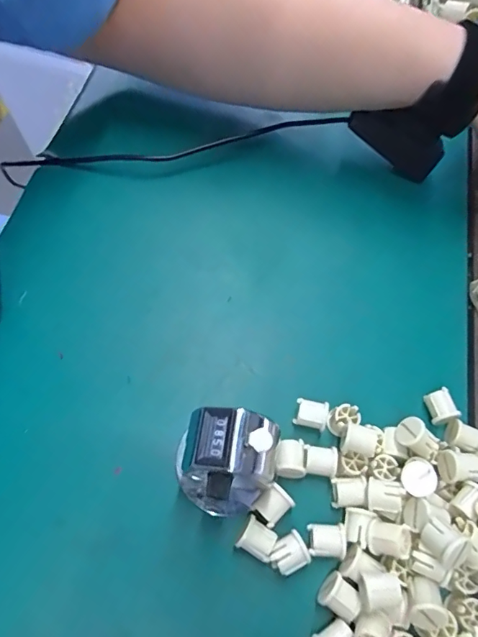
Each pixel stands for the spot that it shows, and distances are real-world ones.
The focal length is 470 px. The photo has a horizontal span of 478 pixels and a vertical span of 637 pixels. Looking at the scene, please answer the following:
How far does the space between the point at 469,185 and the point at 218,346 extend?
23.0 centimetres

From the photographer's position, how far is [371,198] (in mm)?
353

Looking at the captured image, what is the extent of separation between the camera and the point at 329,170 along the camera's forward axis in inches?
14.30

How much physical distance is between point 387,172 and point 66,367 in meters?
0.265

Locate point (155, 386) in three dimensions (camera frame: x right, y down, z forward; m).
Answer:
(-0.048, 0.039, 0.264)

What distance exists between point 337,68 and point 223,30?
0.082 meters

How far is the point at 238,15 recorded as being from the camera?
0.999 ft

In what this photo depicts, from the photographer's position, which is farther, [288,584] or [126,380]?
[126,380]

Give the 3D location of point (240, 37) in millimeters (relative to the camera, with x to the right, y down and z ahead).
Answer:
(1, -189, 313)

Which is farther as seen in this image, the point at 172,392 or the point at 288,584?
the point at 172,392

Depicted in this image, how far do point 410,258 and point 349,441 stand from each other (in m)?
0.156

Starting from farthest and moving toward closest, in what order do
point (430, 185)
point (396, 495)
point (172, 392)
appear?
point (430, 185) → point (172, 392) → point (396, 495)

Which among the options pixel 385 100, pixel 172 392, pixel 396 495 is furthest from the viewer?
pixel 385 100

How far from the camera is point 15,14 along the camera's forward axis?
9.69 inches

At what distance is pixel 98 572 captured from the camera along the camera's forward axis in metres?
0.234

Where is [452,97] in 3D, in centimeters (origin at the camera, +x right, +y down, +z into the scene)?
(12.6, -13.0, 27.4)

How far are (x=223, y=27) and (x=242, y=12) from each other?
0.017 m

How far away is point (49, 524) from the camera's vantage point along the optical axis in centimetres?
23.9

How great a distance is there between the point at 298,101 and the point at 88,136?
168 mm

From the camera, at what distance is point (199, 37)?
0.322 m

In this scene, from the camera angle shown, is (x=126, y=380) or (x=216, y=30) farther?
(x=216, y=30)

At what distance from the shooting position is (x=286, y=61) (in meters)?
0.313

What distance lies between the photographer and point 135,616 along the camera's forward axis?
22.7 cm
